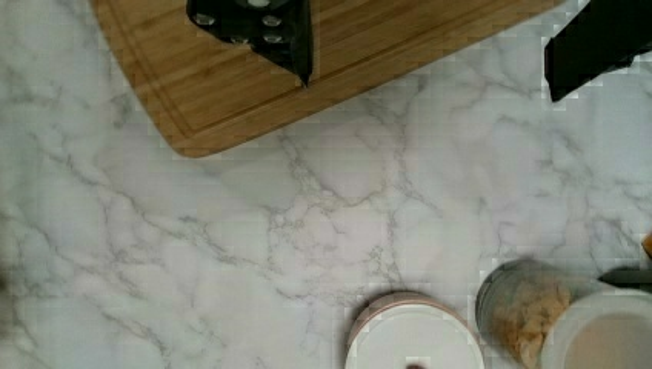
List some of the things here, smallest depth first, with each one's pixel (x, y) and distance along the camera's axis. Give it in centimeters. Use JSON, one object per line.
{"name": "clear jar", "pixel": [518, 303], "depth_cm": 37.1}
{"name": "round white lid container", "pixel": [405, 335], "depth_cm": 37.9}
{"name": "wooden cutting board", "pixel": [205, 96], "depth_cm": 41.7}

